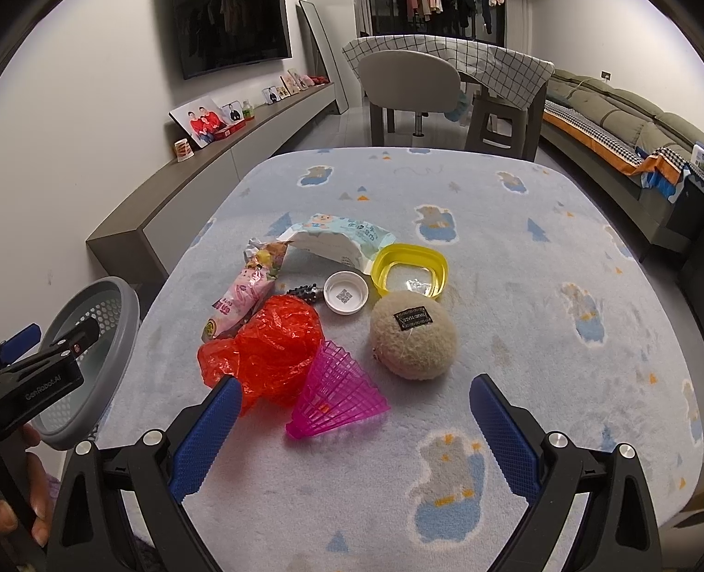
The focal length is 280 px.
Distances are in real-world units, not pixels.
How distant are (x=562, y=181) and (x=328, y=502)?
26.41 inches

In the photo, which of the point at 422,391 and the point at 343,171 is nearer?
the point at 422,391

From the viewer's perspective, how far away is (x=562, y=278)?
26.8 centimetres

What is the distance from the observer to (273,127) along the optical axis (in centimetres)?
128.1

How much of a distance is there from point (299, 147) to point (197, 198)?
1390mm

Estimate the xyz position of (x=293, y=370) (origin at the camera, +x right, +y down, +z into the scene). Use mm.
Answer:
(-40, 57, 183)

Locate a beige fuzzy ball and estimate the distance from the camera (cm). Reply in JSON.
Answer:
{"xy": [415, 340], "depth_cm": 18.7}

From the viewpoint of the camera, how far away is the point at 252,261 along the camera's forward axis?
0.873 ft

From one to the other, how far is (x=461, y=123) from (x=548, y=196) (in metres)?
2.473

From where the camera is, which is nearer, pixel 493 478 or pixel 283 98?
pixel 493 478

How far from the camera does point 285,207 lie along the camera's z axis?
403 millimetres

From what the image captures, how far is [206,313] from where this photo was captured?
273 millimetres

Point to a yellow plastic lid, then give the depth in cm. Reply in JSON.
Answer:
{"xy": [410, 275], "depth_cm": 28.6}

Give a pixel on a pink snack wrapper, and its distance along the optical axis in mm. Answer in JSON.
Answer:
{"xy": [244, 298], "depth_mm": 244}

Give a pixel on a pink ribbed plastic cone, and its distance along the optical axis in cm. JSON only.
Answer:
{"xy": [339, 397], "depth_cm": 17.2}

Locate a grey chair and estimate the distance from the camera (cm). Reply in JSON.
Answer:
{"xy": [410, 83], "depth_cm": 74.9}

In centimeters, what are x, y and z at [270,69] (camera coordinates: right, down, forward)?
(-62.4, -168.7, 165.2)

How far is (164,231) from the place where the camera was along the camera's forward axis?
66.6 centimetres

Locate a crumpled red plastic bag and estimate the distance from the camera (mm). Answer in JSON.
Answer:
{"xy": [272, 346], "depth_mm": 177}

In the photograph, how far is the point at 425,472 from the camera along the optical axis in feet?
0.517

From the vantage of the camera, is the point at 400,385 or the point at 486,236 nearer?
the point at 400,385

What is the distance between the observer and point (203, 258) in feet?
1.113

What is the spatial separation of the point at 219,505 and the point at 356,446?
0.115 metres
